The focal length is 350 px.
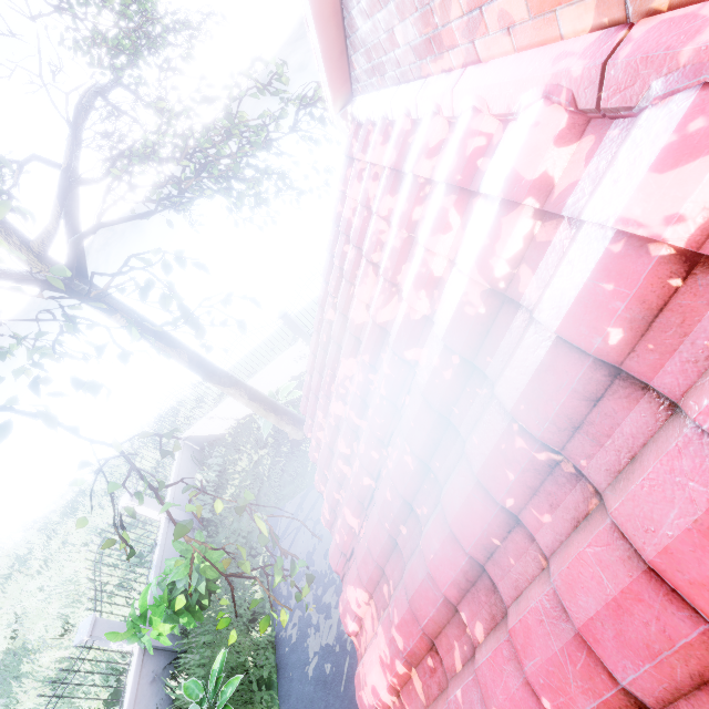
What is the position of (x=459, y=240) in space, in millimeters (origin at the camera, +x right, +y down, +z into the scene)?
(648, -703, 2193)

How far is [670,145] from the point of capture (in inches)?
42.2

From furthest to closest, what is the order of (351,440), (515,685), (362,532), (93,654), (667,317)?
1. (93,654)
2. (351,440)
3. (362,532)
4. (515,685)
5. (667,317)

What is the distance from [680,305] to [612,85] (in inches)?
32.7

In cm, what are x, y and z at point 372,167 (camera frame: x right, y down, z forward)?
(18, -186, 354)

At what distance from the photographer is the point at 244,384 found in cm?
977

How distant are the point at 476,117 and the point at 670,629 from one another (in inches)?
93.1

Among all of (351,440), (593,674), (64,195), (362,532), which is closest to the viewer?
(593,674)

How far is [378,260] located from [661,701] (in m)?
3.09

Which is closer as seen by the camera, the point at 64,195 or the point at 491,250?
the point at 491,250

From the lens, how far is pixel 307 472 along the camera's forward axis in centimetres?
1031

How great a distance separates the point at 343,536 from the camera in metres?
3.82

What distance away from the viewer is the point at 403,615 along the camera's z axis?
2453 millimetres

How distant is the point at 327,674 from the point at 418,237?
26.2 feet

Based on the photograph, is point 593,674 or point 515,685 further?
point 515,685

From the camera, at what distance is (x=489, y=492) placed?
170 cm

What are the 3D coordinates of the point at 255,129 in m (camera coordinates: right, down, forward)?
(-1.28, -2.92, 4.59)

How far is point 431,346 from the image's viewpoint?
91.4 inches

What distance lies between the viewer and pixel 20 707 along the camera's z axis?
9953 mm

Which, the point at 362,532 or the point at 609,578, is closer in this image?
the point at 609,578

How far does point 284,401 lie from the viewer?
484 inches

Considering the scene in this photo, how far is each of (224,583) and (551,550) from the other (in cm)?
1041

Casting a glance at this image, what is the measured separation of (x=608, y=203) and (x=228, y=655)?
35.5ft
